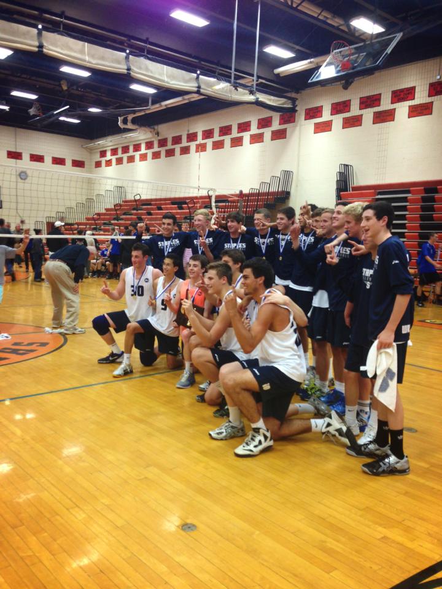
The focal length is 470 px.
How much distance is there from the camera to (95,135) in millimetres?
24344

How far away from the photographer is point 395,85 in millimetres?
13039

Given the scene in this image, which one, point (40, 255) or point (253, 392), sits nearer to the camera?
point (253, 392)

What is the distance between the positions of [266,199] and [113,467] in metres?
13.7

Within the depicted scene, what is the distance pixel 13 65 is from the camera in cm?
1445

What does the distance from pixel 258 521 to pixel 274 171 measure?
591 inches

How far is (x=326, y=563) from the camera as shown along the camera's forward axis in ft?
7.07

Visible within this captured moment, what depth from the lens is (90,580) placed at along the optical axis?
78.9 inches

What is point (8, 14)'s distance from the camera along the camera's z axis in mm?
10031

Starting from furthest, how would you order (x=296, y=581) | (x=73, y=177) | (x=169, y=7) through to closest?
(x=73, y=177) > (x=169, y=7) > (x=296, y=581)

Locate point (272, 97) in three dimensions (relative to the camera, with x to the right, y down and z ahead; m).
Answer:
(1.61, -6.11, 14.66)

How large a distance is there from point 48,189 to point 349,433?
2310 cm

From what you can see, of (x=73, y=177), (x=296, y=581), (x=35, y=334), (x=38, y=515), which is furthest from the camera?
(x=73, y=177)

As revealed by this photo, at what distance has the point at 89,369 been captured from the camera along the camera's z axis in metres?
5.30

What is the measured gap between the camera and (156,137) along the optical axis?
69.8ft

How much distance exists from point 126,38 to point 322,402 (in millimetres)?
10335

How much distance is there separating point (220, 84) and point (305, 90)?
407 cm

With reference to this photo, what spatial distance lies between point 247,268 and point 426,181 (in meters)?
10.8

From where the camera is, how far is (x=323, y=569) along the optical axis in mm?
2115

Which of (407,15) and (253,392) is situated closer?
(253,392)

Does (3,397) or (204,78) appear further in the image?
(204,78)

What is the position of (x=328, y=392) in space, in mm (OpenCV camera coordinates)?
(1001, 916, 4398)

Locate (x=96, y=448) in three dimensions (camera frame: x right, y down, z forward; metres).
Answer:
(-0.87, 1.08, 3.32)
